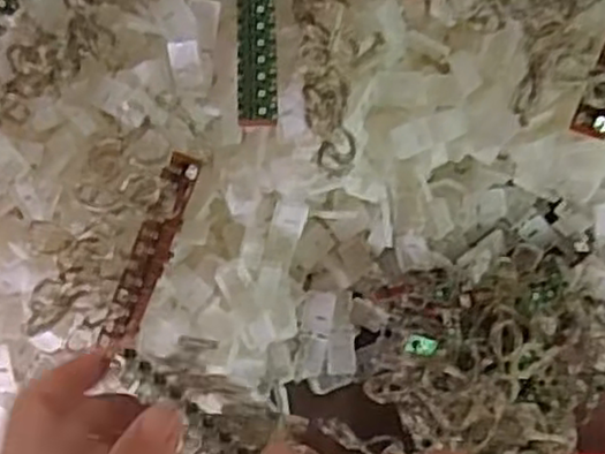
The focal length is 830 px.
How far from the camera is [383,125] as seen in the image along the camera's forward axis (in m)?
0.528

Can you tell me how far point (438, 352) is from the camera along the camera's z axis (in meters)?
0.500

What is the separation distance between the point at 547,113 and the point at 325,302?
0.604ft

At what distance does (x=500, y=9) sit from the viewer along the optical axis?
49.2 centimetres

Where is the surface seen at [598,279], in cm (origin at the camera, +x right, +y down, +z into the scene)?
(20.0, 3.7, 58.6)

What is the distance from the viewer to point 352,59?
49.4 centimetres

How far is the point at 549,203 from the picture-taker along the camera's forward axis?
1.986ft

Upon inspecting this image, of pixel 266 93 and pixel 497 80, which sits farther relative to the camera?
pixel 497 80

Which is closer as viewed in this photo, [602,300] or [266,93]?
[266,93]

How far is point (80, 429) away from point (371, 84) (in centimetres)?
26.9

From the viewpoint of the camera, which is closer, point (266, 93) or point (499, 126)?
point (266, 93)

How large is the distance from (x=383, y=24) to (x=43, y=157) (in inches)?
8.28

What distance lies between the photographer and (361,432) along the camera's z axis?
566 millimetres

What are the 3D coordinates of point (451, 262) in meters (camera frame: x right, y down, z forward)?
(0.097, 0.024, 0.559)

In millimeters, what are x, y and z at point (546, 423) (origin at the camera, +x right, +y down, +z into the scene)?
(147, 119, 510)

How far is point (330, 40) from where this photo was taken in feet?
1.554

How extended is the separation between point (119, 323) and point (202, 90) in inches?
5.69

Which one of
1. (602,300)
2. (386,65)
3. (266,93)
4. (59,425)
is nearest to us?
(59,425)

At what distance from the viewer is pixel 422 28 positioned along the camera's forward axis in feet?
1.712

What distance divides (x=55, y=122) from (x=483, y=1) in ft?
0.827

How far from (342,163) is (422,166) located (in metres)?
0.094

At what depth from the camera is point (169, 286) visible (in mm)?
500

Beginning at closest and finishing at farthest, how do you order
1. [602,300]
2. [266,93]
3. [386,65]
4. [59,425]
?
[59,425]
[266,93]
[386,65]
[602,300]
